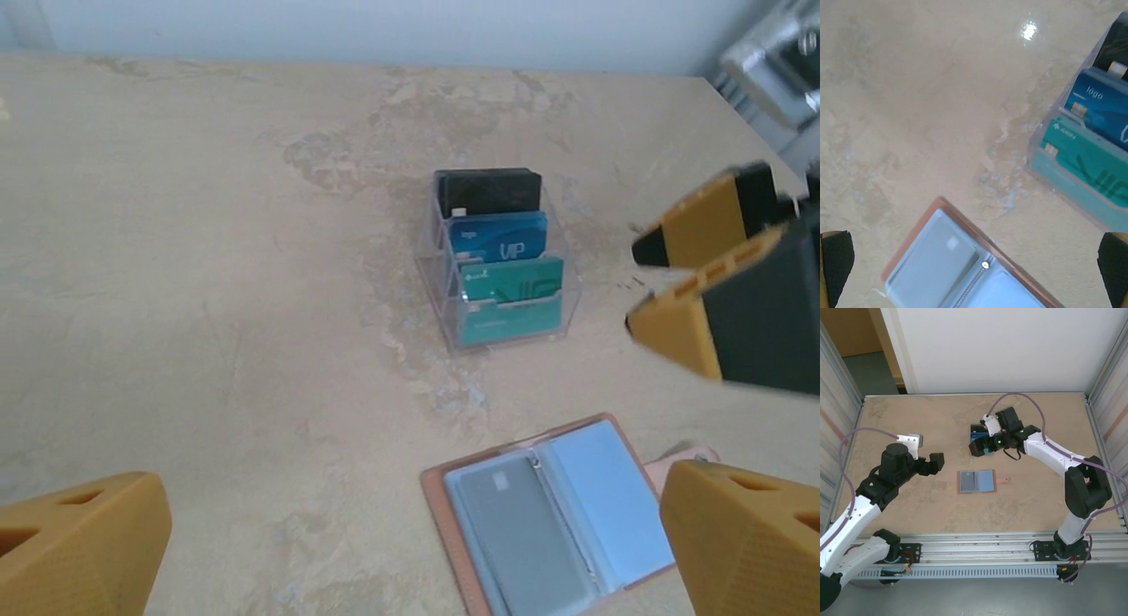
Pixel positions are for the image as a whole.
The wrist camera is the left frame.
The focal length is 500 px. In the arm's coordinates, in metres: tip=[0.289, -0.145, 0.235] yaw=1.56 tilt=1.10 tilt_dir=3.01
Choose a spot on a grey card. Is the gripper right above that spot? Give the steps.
Grey card: at (519, 526)
Spot straight below the gripper: (306, 602)
Offset right in the picture ≈ 0.124 m
Offset up in the picture ≈ 0.044 m
Picture right, in the arm's axes = (cos(yaw), sin(yaw)) = (cos(1.56), sin(1.56)) = (0.011, 1.000)
Picture up, in the arm's axes = (-sin(yaw), cos(yaw)) = (-1.000, 0.011)
Move = offset right * picture right + offset up * picture up = 0.124 * (0.011, 1.000) + 0.044 * (-1.000, 0.011) = (-0.043, 0.124) m
New position = tip + move = (0.289, -0.145) + (-0.043, 0.124) = (0.246, -0.021) m
Distance to move = sqrt((-0.043)^2 + 0.124^2) = 0.131 m
Lined up (within 0.02 m)? 0.131 >= 0.02, so no
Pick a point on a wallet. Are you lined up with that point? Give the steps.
Wallet: at (557, 520)
Spot straight below the gripper: (306, 602)
Offset right in the picture ≈ 0.150 m
Offset up in the picture ≈ 0.050 m
Picture right, in the arm's axes = (cos(yaw), sin(yaw)) = (cos(1.56), sin(1.56)) = (0.011, 1.000)
Picture up, in the arm's axes = (-sin(yaw), cos(yaw)) = (-1.000, 0.011)
Move = offset right * picture right + offset up * picture up = 0.150 * (0.011, 1.000) + 0.050 * (-1.000, 0.011) = (-0.048, 0.151) m
New position = tip + move = (0.289, -0.145) + (-0.048, 0.151) = (0.241, 0.006) m
Distance to move = sqrt((-0.048)^2 + 0.151^2) = 0.158 m
Lined up (within 0.02 m)? 0.158 >= 0.02, so no
